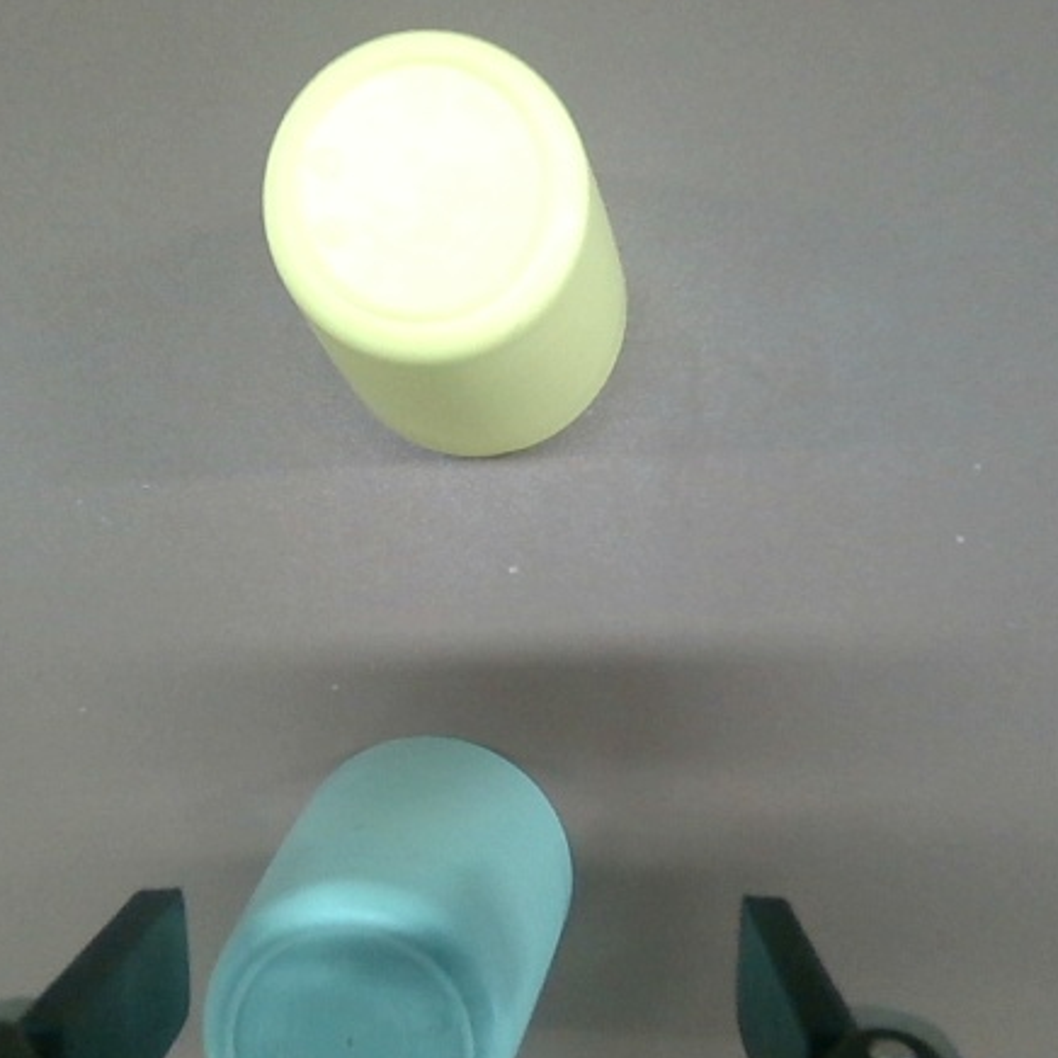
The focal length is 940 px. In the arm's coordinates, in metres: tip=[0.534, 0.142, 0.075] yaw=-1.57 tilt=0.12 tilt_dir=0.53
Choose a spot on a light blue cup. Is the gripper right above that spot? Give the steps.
Light blue cup: pixel (387, 957)
Going straight down, the gripper lands at: (477, 908)
Gap right in the picture ≈ -0.014 m
Gap up in the picture ≈ -0.003 m
Picture right, in the arm's axes = (cos(yaw), sin(yaw)) = (cos(-1.57), sin(-1.57)) = (0.001, -1.000)
Picture up, in the arm's axes = (-sin(yaw), cos(yaw)) = (1.000, 0.001)
Move = gap right × picture right + gap up × picture up = -0.014 × (0.001, -1.000) + (-0.003) × (1.000, 0.001) = (-0.003, 0.014) m
Target = tip + move = (0.534, 0.142) + (-0.003, 0.014) = (0.531, 0.156) m
Length of the move = √((-0.003)² + 0.014²) = 0.014 m
Lined up (within 0.02 m)? 0.014 < 0.02, so yes
